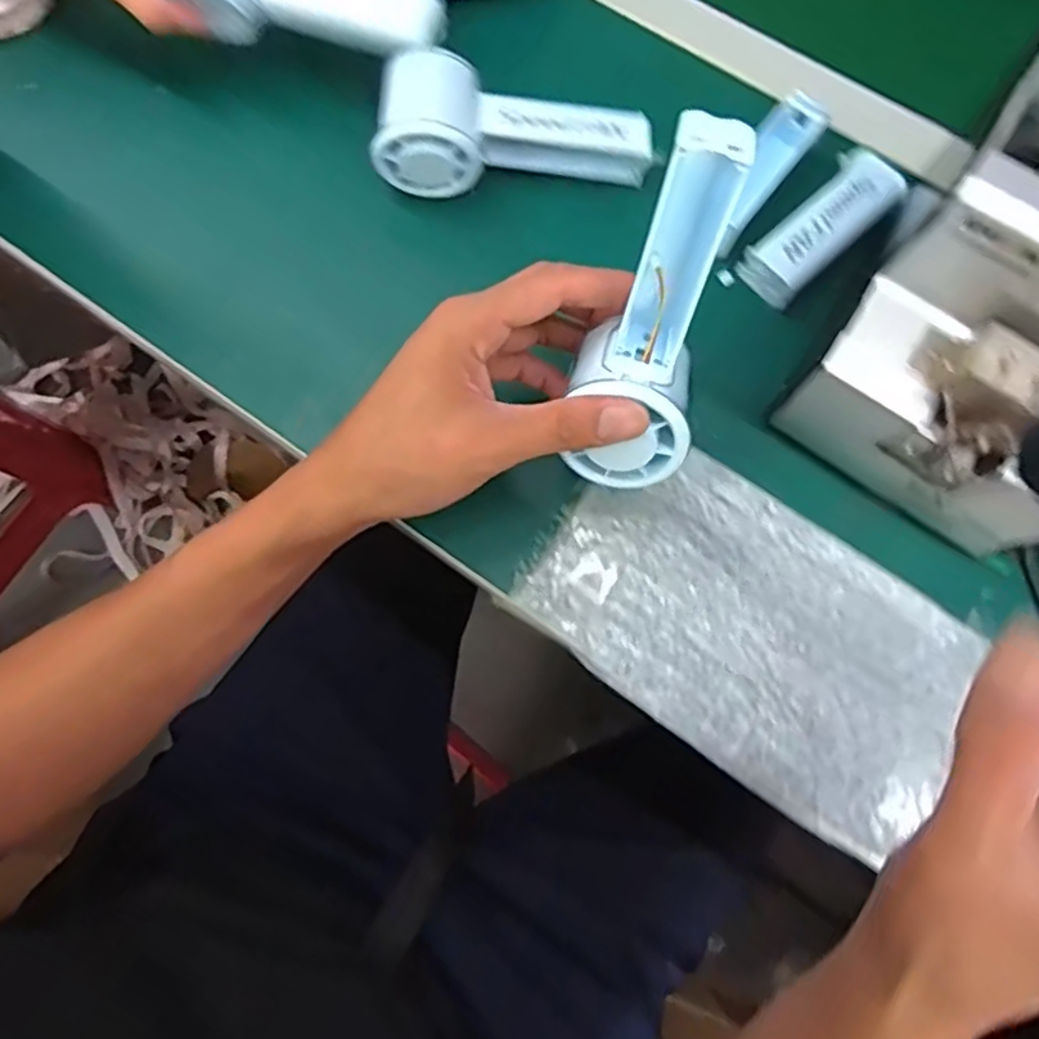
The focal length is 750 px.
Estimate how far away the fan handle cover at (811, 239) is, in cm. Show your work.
Edge pixels: (753, 293), (888, 164)
Actual size ≈ 10.6 cm
Size in pixels = √((888 − 753)² + (293 − 164)²) = 187 px
Distance from the camera = focal length × actual size ÷ size in pixels = 750 × 10.6 ÷ 187 = 42.5 cm
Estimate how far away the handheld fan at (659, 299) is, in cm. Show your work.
Edge pixels: (697, 110), (614, 488)
Actual size ≈ 15.6 cm
Size in pixels = √((697 − 614)² + (488 − 110)²) = 387 px
Distance from the camera = focal length × actual size ÷ size in pixels = 750 × 15.6 ÷ 387 = 30.2 cm
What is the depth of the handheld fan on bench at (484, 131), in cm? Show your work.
Edge pixels: (377, 113), (652, 160)
Actual size ≈ 15.7 cm
Size in pixels = √((652 − 377)² + (160 − 113)²) = 279 px
Distance from the camera = focal length × actual size ÷ size in pixels = 750 × 15.7 ÷ 279 = 42.2 cm
